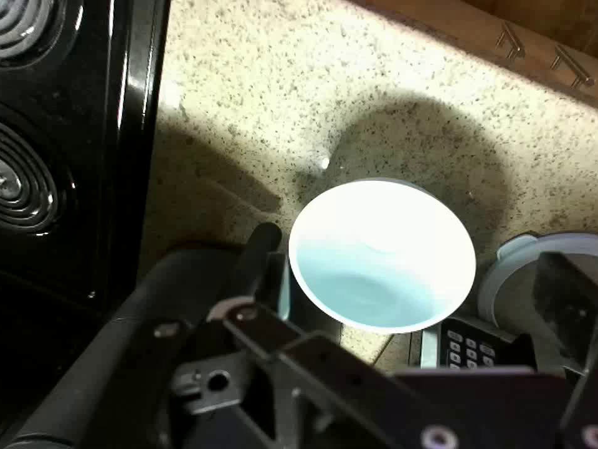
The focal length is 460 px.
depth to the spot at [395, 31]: 40.6 centimetres
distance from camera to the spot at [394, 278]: 51.5 centimetres
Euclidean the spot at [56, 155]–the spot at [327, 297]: 33.4 centimetres
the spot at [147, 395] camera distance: 8.9 centimetres
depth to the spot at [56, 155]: 51.8 centimetres
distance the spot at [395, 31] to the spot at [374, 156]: 12.3 centimetres
